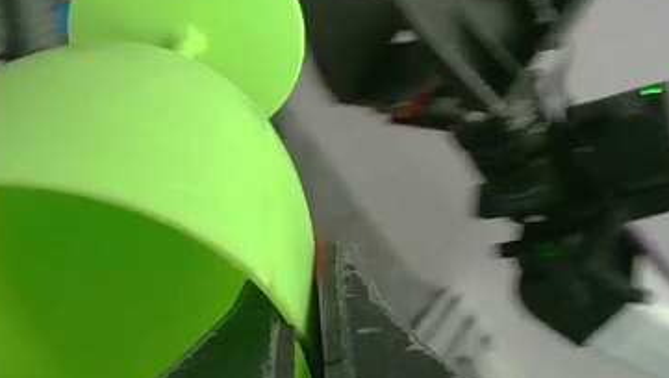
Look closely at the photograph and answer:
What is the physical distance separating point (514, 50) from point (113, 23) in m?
0.208

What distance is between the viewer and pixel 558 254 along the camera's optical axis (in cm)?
47.4

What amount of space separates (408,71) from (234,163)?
0.323 metres

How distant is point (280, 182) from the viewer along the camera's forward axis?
134 mm

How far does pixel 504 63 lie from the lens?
37.6cm

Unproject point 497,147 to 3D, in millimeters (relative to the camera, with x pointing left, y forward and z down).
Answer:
(-90, 445, -23)

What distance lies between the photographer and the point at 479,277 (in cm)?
93.8

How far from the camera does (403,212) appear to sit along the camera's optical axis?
3.108 ft

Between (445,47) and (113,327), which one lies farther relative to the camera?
(445,47)

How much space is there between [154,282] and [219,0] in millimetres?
107

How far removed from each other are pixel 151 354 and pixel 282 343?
0.080m

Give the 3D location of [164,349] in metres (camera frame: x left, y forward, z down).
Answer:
(0.036, 0.168, 0.033)

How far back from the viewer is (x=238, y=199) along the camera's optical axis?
0.115 meters

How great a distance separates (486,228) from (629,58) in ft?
0.815

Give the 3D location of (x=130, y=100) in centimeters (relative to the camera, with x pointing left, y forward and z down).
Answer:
(3.2, 12.4, -1.4)

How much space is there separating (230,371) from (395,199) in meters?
0.864

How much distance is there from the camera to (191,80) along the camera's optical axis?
0.140m

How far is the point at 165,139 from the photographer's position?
0.118 metres

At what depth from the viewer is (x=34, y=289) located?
6.32 inches
